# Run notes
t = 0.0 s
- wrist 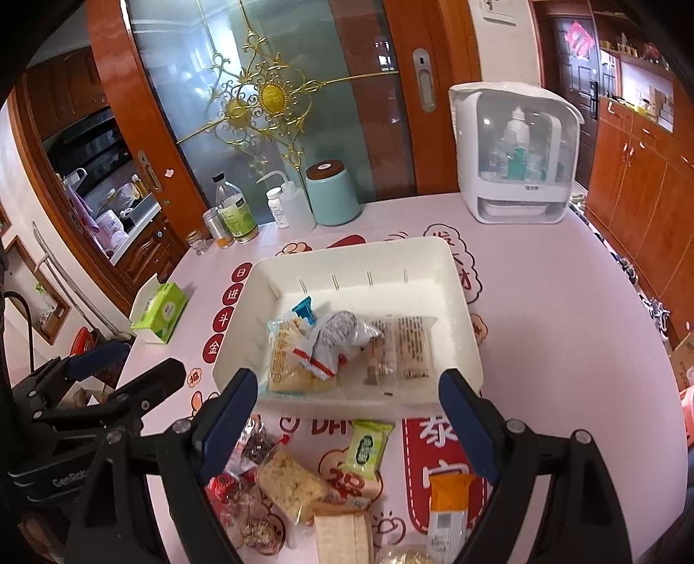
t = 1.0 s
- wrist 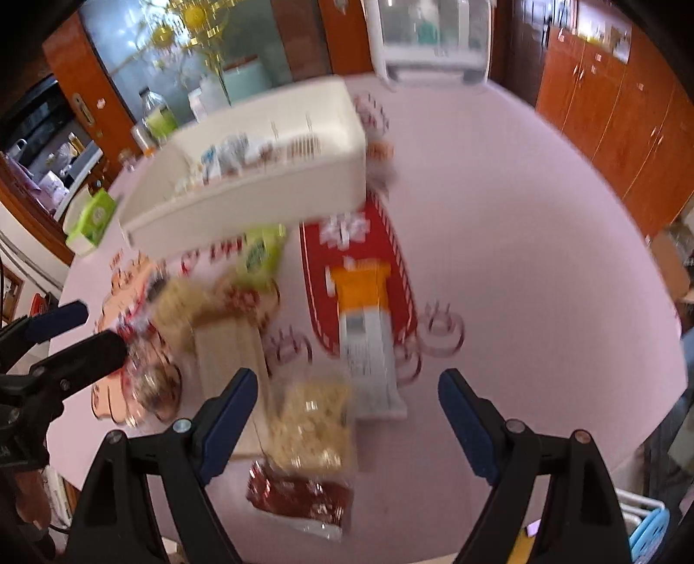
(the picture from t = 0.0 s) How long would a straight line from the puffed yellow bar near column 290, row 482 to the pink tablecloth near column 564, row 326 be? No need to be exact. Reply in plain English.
approx 438 mm
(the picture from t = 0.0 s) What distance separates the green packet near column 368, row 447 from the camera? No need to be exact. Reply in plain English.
Roughly 269 mm.
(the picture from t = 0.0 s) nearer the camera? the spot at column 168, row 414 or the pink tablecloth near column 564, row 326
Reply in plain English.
That's the pink tablecloth near column 564, row 326.
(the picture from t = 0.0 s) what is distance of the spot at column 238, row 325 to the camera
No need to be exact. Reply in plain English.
Approximately 361 mm.
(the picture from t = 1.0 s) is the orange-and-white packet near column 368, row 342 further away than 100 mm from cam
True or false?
True.
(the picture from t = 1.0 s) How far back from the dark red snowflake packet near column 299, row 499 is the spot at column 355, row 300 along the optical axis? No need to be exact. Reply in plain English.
Roughly 63 mm farther from the camera.
